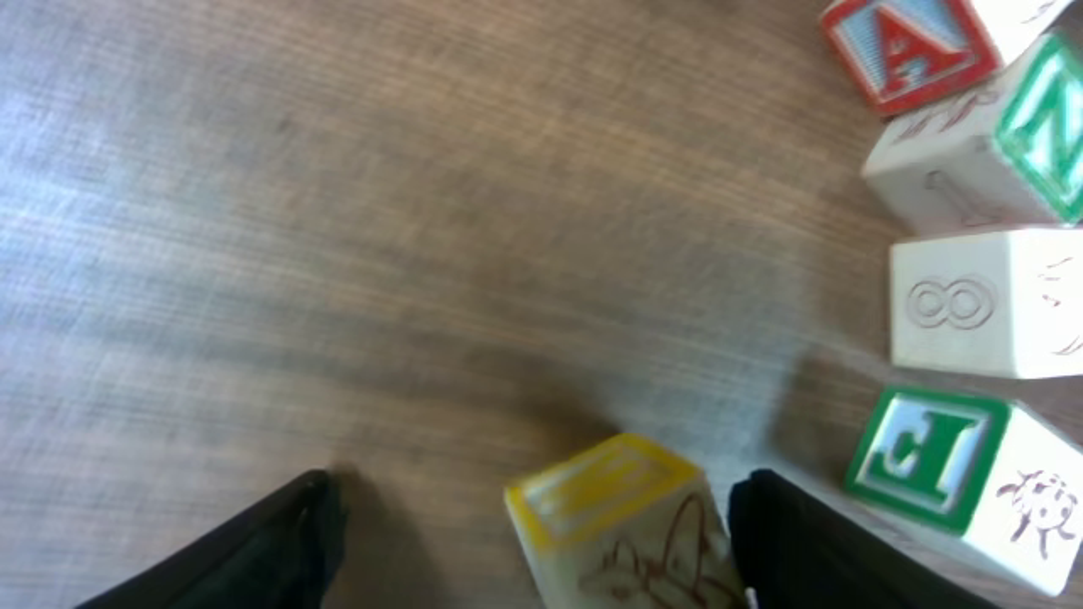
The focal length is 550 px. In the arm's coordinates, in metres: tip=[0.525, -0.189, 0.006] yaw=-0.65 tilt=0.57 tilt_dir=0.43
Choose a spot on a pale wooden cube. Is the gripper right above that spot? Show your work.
Pale wooden cube: at (615, 515)
Spot straight below the gripper: (536, 499)
Gap right in the image ≈ 0.008 m
Gap up in the image ≈ 0.001 m
Image right, in the arm's axes = (cos(yaw), sin(yaw)) = (cos(-0.65), sin(-0.65)) = (0.796, -0.605)
Image up, in the arm's axes = (-sin(yaw), cos(yaw)) = (0.605, 0.796)
Move = gap right * image right + gap up * image up = 0.008 * (0.796, -0.605) + 0.001 * (0.605, 0.796) = (0.007, -0.004) m
Target = tip + move = (0.525, -0.189) + (0.007, -0.004) = (0.532, -0.193) m
Distance to move = sqrt(0.007^2 + (-0.004)^2) = 0.008 m
Lined up (within 0.02 m)? 0.008 < 0.02, so yes
